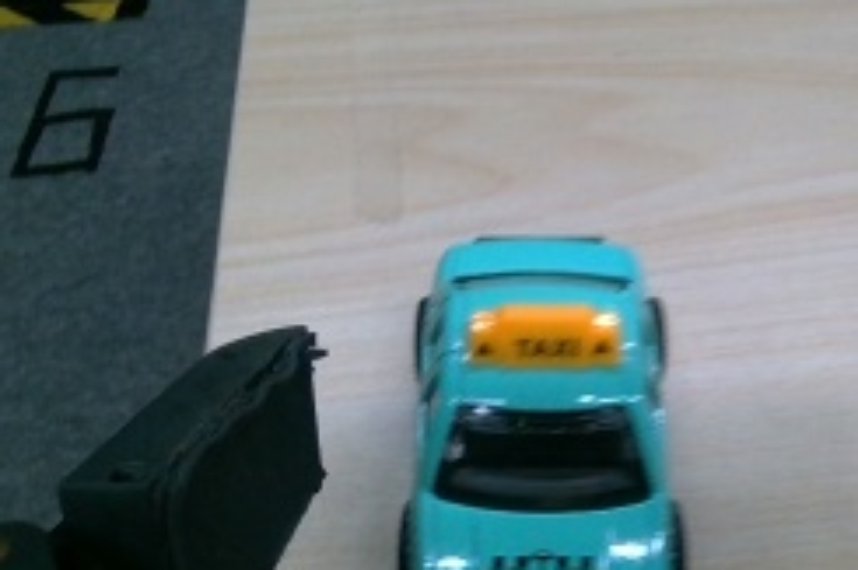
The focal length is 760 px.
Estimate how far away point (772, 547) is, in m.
0.122
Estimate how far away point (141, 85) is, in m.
1.064
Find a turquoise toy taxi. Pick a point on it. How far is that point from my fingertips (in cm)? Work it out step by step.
Where the fingertips would meet: pixel (611, 375), depth: about 11.2 cm
Turquoise toy taxi: pixel (544, 470), depth: about 10.1 cm
Ahead = object depth - fingertip depth = 10.1 - 11.2 = -1.1 cm
Right of the fingertips: about -1.0 cm
Down from the fingertips: about 1.2 cm
Distance = sqrt(ahead^2 + right^2 + down^2) = sqrt((-1.1)^2 + (-1.0)^2 + 1.2^2) = 1.9 cm
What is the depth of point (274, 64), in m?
0.180
